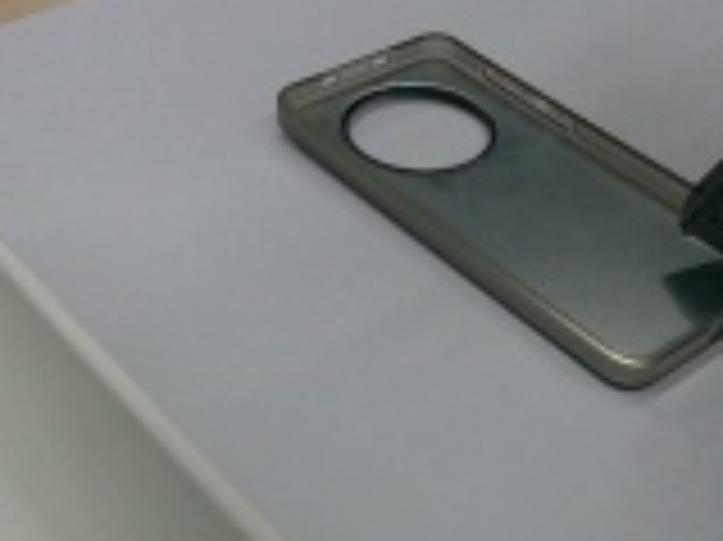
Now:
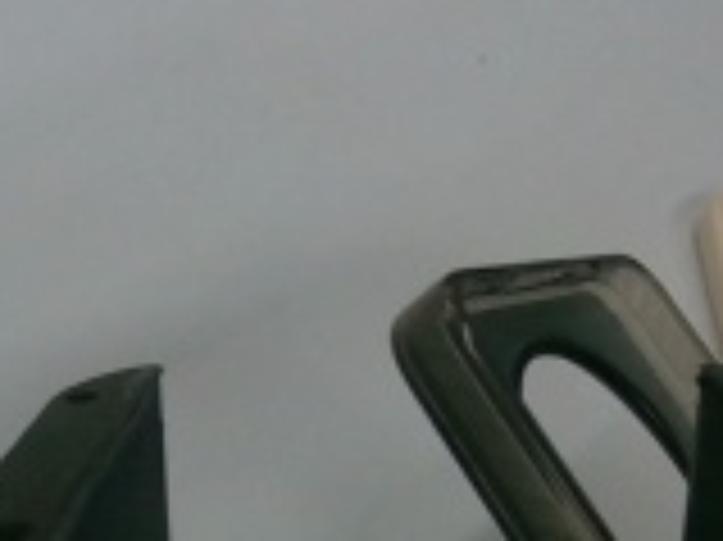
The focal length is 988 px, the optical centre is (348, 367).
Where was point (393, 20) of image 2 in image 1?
out of view
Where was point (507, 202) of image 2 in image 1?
[618, 52]
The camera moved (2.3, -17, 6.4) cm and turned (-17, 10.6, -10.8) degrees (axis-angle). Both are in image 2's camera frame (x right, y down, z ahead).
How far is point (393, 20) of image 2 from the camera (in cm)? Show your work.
Same point in image 1: out of view, so can't triangulate
Depth by eye ~ 30.9 cm
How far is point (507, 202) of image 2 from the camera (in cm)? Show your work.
Same point in image 1: (618, 52)
Lens distortion: small
With the camera's turn undone = (618, 52) rotated by (17, -10.6, 10.8) degrees = (542, -244)
Parallax in y = -244 - 202 = -446 px
Pixels from centre = -244 - 367 = -611 px
Depth = (focal length * move down - pixels from centre * move ahead) / parallax = (988 * (-17) - (-611) * 6.4) / (-446) = (-16796 - (-3910.4)) / (-446) = -12885.6 / (-446) = 28.9 cm
